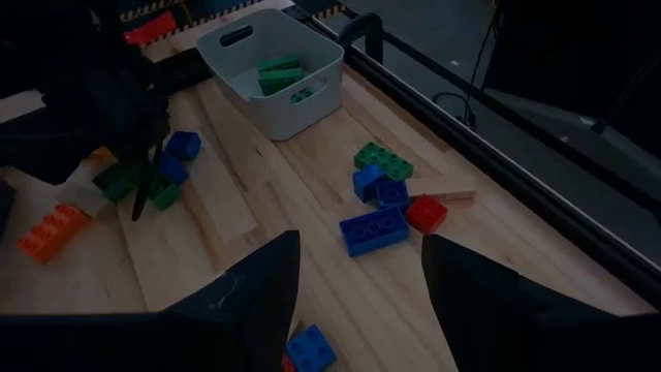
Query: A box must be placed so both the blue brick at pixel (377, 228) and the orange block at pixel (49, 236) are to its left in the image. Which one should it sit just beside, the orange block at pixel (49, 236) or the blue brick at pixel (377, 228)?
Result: the blue brick
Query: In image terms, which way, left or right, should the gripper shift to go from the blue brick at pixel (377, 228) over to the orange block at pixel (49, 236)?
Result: left
